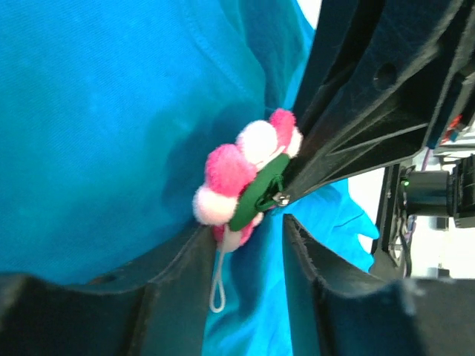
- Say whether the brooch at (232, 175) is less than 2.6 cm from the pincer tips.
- no
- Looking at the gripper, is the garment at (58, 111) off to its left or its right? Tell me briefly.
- left
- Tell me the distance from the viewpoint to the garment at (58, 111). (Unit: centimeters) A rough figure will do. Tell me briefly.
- Somewhere near 10 cm.
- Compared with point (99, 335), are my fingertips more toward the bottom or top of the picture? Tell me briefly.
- The fingertips are nearer the top of the picture than point (99, 335).
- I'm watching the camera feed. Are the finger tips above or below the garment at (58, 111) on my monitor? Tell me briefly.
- The finger tips appear below the garment at (58, 111) in the 2D image.
